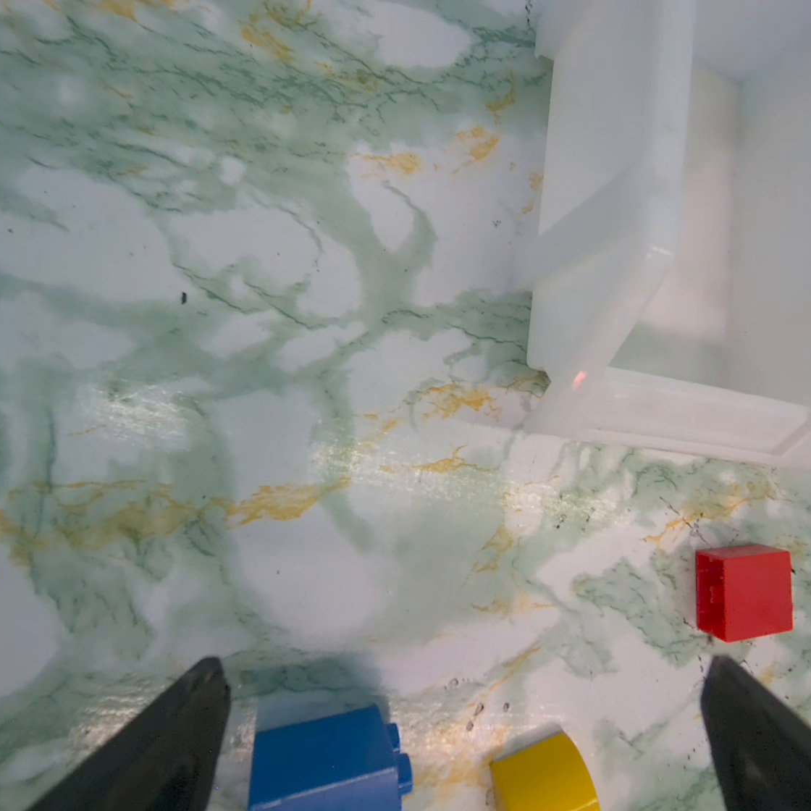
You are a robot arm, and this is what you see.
(1) If the items were numbered upward starting from the bottom of the picture, which of the red lego at (744,574) or the blue lego at (333,770) gets the larger number?
Solution: the red lego
(2) Would you disagree or agree that, from the camera's view, the red lego at (744,574) is not on the gripper's right?
Solution: disagree
(3) Along the camera's left-right direction, which way would the red lego at (744,574) have to move to get closer to the yellow lego at (545,794): right or left?
Solution: left
(4) Sorting objects by depth in ascending order, with depth measured from the camera, which comes first, the red lego at (744,574) or the blue lego at (333,770)?
Solution: the blue lego
(5) Suppose you skip the blue lego at (333,770) except when it is farther from the camera than the red lego at (744,574). Do you skip the blue lego at (333,770)?
Solution: yes
(6) After the yellow lego at (545,794) and the blue lego at (333,770) trade places, the blue lego at (333,770) ends up on which side of where it started in the image, right or left?
Solution: right
